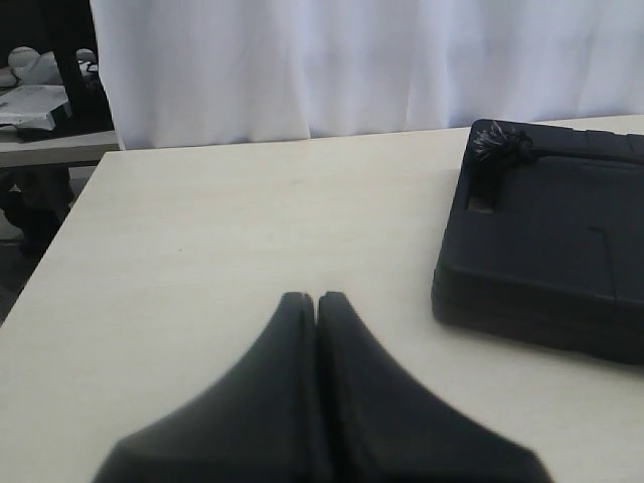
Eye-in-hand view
Input: i need the depth for the surface at 191,28
Measure in meters. Just the number.
Output: 0.581
Input: i need the depth for the surface at 529,60
Measure in meters. Just the number.
Output: 0.639
Input: i need the depth for the surface at 461,407
Measure in meters. Just the number.
Output: 0.313
